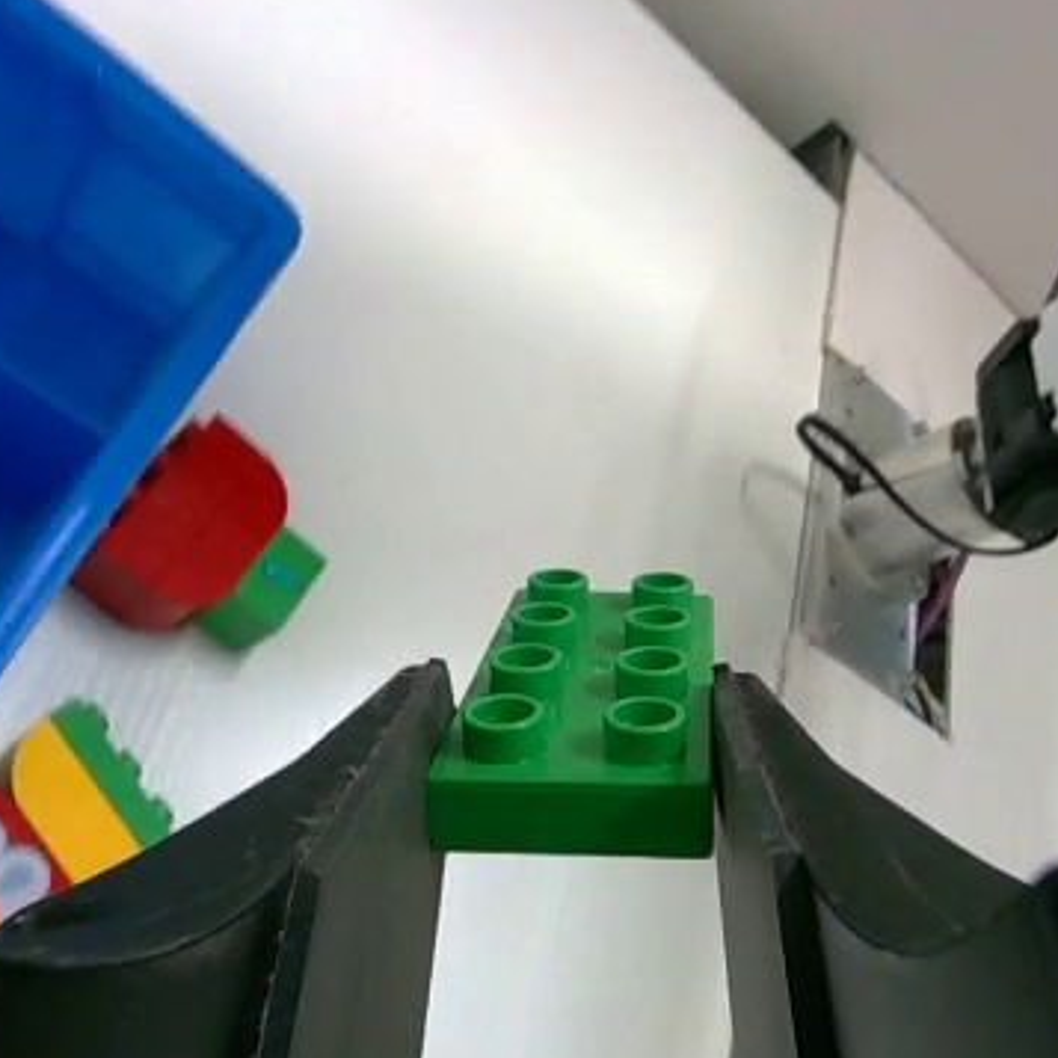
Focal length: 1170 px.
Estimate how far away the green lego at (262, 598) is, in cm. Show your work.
Physical size ≈ 4.3 cm
Edge pixels: (220, 644), (311, 546)
Size in pixels = √((311 − 220)² + (644 − 546)²) = 134 px
Distance = focal length × physical size ÷ size in pixels = 1170 × 4.3 ÷ 134 = 37.5 cm
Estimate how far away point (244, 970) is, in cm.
6.8
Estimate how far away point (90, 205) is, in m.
0.363
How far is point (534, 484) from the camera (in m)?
0.503
